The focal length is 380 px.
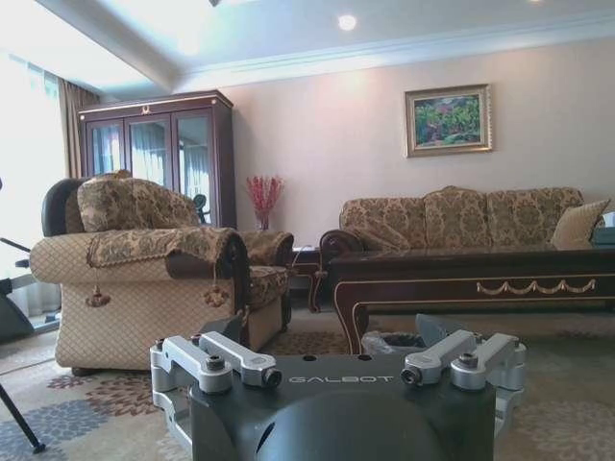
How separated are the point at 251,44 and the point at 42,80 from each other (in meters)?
2.07

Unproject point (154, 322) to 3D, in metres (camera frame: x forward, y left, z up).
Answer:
(1.652, 0.676, -0.378)

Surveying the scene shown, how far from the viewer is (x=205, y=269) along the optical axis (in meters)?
1.49

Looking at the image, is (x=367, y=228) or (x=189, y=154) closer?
(x=367, y=228)

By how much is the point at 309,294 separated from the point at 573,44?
3.28 meters

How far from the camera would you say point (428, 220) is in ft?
11.04

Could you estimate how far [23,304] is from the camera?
9.956 feet

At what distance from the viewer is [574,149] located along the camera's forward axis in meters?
3.40

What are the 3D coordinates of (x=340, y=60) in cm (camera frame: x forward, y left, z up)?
(380.1, -32.3, 177.7)

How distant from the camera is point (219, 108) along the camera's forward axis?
3683mm

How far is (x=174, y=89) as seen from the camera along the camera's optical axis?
162.80 inches

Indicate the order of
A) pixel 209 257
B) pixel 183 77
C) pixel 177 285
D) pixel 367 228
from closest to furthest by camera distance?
1. pixel 209 257
2. pixel 177 285
3. pixel 367 228
4. pixel 183 77

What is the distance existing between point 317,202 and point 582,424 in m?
2.94

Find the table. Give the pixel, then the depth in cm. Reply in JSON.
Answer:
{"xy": [470, 279], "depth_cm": 158.4}

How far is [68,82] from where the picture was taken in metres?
3.86

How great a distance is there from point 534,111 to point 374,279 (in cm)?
288.4

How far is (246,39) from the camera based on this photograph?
3548 millimetres

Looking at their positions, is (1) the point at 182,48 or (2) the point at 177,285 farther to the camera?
(1) the point at 182,48
